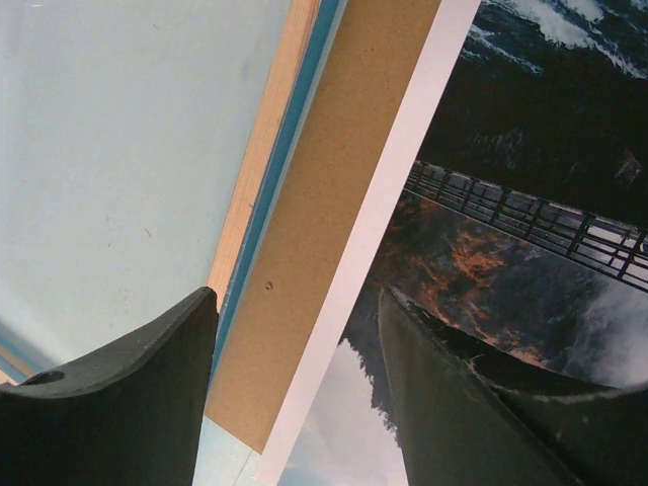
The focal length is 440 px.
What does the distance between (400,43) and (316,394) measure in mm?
196

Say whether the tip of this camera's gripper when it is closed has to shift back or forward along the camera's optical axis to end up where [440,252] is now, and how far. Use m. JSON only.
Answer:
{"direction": "forward", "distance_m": 0.069}

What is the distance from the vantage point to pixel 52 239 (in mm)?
320

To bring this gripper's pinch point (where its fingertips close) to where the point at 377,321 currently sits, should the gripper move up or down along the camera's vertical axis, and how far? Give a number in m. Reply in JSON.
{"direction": "down", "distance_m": 0.025}

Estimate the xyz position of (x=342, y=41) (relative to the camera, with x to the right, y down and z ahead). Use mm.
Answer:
(9, -99, 215)

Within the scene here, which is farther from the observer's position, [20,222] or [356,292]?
[20,222]

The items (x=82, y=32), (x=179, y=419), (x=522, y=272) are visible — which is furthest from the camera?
(x=82, y=32)

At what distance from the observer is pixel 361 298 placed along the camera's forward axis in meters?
0.238

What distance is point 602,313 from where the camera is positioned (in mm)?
198

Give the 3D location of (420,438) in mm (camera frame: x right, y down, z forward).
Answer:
(21, 43, 97)

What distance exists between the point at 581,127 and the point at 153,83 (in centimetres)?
23.0

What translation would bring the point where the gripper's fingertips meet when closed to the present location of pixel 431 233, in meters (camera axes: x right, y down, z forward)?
(0.062, -0.022, 0.069)

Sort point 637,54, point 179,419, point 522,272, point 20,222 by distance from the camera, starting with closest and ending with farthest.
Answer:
1. point 179,419
2. point 637,54
3. point 522,272
4. point 20,222

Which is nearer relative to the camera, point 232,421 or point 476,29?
point 476,29

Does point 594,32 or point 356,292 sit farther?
point 356,292

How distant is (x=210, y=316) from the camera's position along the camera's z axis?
13.1cm

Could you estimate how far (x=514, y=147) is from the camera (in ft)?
0.649

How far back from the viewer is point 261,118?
0.777ft

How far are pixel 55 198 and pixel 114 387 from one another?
0.302 m

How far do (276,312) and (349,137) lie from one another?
0.110 metres

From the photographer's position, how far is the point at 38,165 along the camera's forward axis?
1.018 feet

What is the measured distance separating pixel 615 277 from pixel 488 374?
0.153m

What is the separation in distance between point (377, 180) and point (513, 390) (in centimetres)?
16.7

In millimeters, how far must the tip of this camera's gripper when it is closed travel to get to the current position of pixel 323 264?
94

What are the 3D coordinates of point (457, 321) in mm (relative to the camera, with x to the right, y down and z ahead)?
(66, 39, 222)

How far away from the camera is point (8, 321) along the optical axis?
0.361 metres

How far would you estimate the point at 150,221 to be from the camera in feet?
0.924
